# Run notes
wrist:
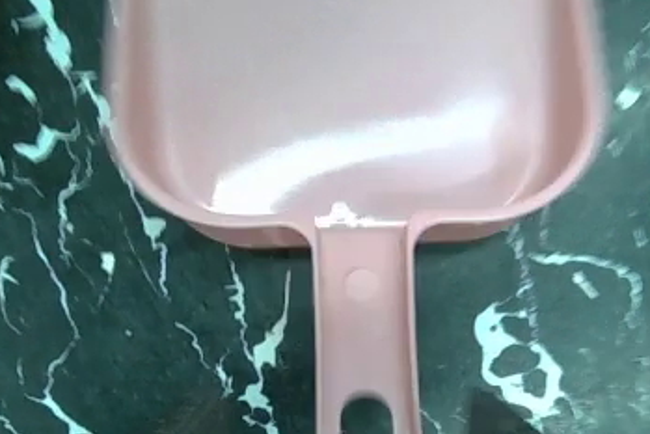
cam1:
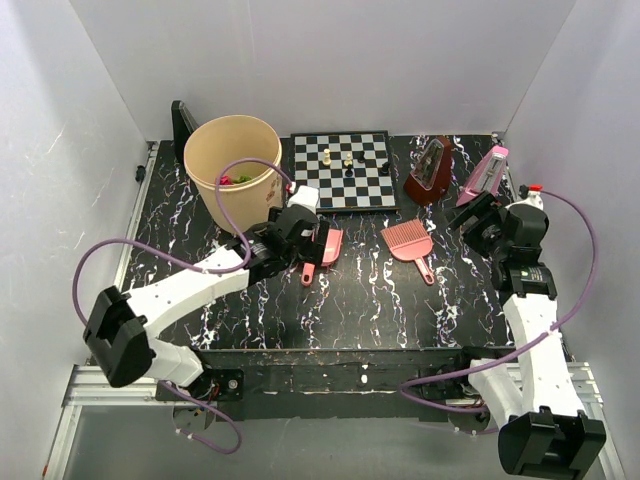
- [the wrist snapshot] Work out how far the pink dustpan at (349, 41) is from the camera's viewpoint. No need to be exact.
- 25 centimeters
